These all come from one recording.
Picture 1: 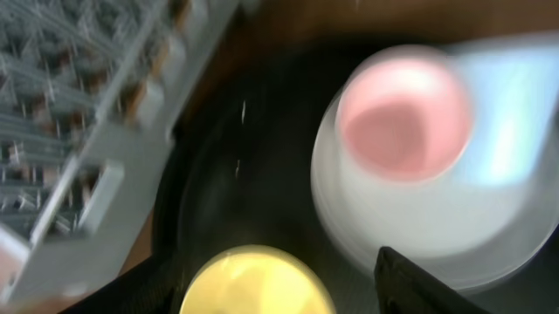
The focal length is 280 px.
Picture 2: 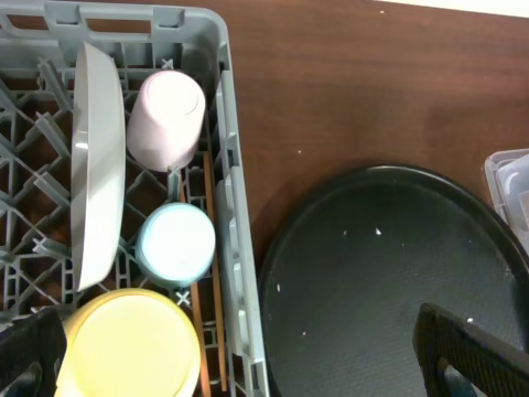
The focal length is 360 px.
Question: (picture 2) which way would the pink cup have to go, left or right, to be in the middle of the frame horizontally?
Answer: right

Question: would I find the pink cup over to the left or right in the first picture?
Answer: right

